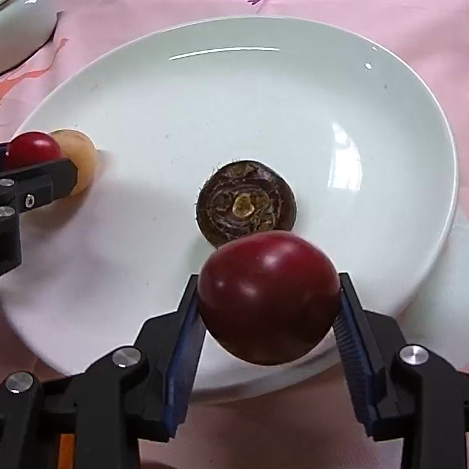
From the camera's perspective, is 'to the left of the tan fruit seen at 77,146' a wrong description of where the dark brown fruit seen at 244,199 is?
A. no
B. yes
Answer: B
Would the tan fruit seen at 77,146 be cut away before the middle if you cropped the photo bit by bit from its right side?
A. yes
B. no
Answer: B
If this scene were split into depth-ordered layers for compositing, would the layer for the tan fruit seen at 77,146 sit below the layer for the red tomato seen at 268,288?
A. no
B. yes
Answer: B
With y measured downward from the top of the image, whose center has the higher y number, the dark brown fruit seen at 244,199 or the red tomato seen at 268,288?
A. the red tomato
B. the dark brown fruit
Answer: A
A helper must lay a rope straight from the camera to one object. Which requires the shortest rope, the dark brown fruit seen at 244,199 or the red tomato seen at 268,288?
A. the dark brown fruit
B. the red tomato
Answer: B
